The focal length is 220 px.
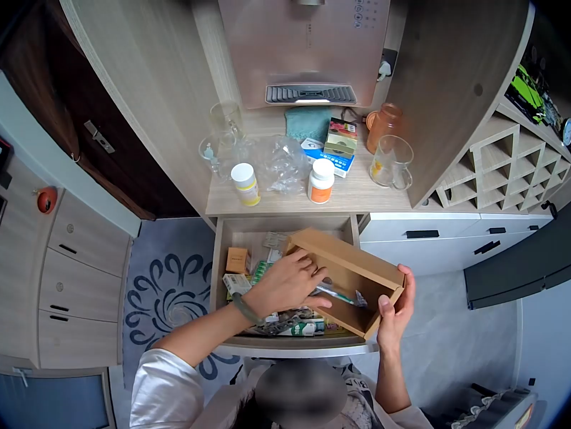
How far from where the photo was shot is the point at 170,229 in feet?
5.442

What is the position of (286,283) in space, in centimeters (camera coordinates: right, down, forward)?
(0.2, 10.6, 32.9)

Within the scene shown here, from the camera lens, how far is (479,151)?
10.87 inches

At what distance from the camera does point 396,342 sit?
0.287 metres

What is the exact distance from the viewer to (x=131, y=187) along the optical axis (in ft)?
4.010

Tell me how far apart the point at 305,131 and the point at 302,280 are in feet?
1.356

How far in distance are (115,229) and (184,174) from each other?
147.4 centimetres

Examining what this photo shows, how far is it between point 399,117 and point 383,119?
43 mm

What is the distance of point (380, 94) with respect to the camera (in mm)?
549

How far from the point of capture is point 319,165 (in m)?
0.415

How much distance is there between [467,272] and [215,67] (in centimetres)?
208.8

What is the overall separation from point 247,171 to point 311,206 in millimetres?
166

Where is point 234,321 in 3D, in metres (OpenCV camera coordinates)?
(-0.075, 0.157, 0.292)

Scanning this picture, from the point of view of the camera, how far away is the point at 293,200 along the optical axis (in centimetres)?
50.3

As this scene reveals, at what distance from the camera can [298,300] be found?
1.104ft

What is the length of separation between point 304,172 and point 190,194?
25.7 centimetres

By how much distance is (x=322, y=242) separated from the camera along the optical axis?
0.367m

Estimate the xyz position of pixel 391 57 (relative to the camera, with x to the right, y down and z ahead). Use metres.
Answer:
(0.286, -0.422, 0.423)
